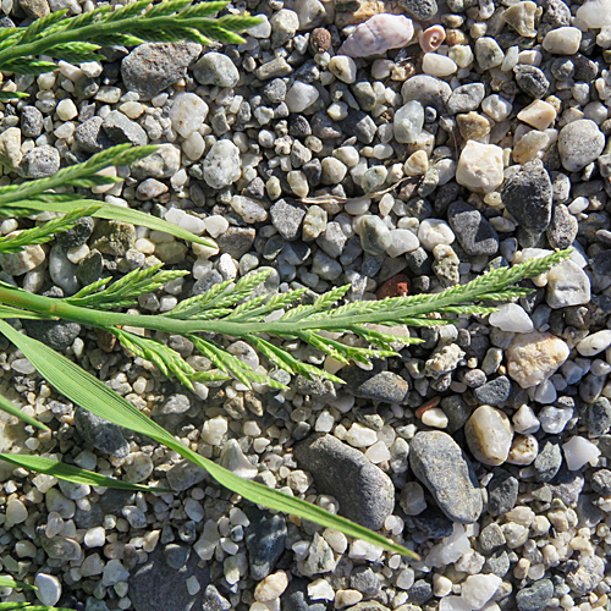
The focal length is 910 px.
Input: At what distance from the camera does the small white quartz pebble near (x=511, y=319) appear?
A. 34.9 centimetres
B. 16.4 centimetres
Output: B. 16.4 centimetres
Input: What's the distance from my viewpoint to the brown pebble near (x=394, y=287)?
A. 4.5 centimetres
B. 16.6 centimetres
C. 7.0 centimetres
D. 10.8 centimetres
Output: B. 16.6 centimetres
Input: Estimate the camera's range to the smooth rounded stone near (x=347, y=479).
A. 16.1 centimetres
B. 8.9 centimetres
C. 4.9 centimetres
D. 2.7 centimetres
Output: A. 16.1 centimetres
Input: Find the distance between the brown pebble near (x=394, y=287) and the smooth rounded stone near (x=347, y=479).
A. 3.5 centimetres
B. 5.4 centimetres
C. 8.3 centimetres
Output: A. 3.5 centimetres
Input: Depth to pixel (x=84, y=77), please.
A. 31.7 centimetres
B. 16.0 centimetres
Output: B. 16.0 centimetres
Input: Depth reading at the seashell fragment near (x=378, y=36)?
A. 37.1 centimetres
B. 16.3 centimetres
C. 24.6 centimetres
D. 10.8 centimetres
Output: B. 16.3 centimetres
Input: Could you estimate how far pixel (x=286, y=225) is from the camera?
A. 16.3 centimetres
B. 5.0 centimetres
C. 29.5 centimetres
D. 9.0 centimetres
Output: A. 16.3 centimetres
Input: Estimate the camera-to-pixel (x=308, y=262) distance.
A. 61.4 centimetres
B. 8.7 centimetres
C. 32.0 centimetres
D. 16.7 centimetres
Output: D. 16.7 centimetres
